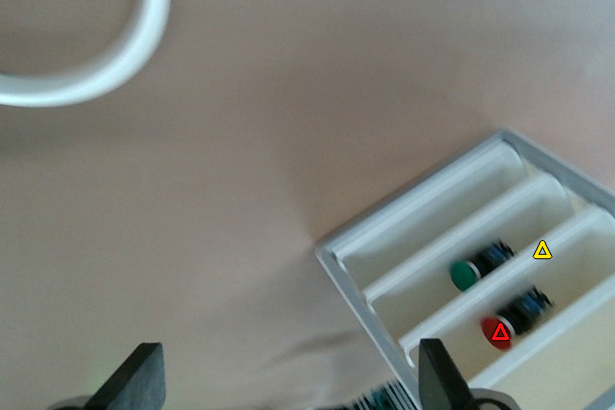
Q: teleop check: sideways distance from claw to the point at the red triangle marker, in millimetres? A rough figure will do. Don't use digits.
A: One hundred ninety-eight millimetres right
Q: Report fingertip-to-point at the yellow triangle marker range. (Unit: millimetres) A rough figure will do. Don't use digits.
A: Three hundred fifty-six millimetres
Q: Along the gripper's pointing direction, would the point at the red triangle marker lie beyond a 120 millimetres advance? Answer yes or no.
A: Yes
